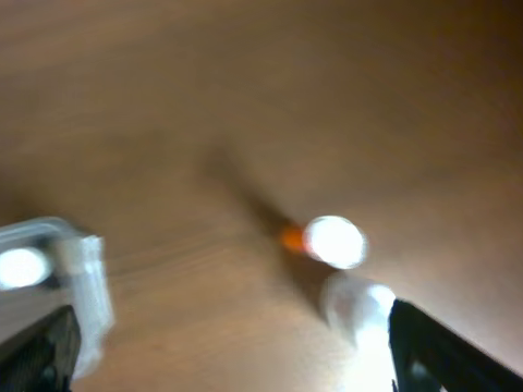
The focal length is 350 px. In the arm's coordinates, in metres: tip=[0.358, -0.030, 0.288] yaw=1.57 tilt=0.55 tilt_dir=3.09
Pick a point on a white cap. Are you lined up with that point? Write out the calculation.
White cap: at (333, 239)
Spot straight below the gripper: (212, 259)
Offset right in the picture ≈ 0.089 m
Offset up in the picture ≈ 0.023 m
Picture right, in the arm's axes = (cos(yaw), sin(yaw)) = (cos(1.57), sin(1.57)) = (0.001, 1.000)
Picture up, in the arm's axes = (-sin(yaw), cos(yaw)) = (-1.000, 0.001)
Move = offset right × picture right + offset up × picture up = 0.089 × (0.001, 1.000) + 0.023 × (-1.000, 0.001) = (-0.023, 0.089) m
Goal = tip + move = (0.358, -0.030) + (-0.023, 0.089) = (0.335, 0.059) m
Length of the move = √((-0.023)² + 0.089²) = 0.092 m
Lined up (within 0.02 m)? 0.092 ≥ 0.02, so no
